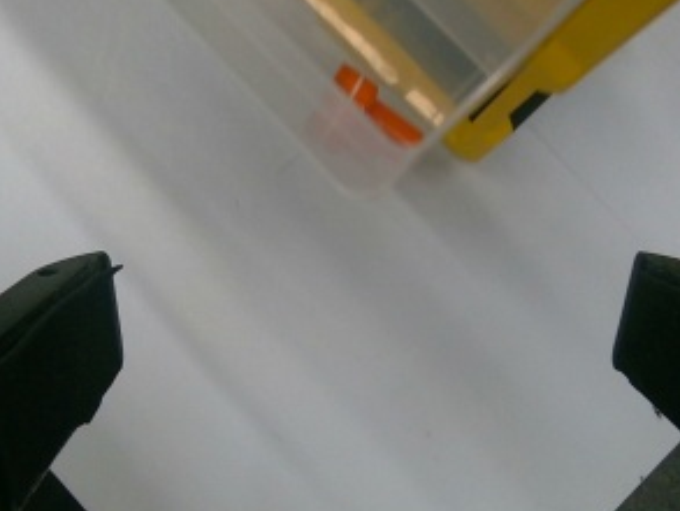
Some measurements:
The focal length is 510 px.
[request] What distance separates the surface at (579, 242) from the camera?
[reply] around 31.5 centimeters
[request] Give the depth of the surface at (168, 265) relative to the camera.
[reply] around 29.7 centimeters
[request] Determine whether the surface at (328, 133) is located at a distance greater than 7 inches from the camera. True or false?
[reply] true
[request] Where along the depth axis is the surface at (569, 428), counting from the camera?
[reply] around 30.6 centimeters
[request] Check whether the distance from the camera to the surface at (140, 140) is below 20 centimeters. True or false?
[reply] false
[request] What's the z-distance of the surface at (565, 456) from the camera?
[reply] around 30.5 centimeters
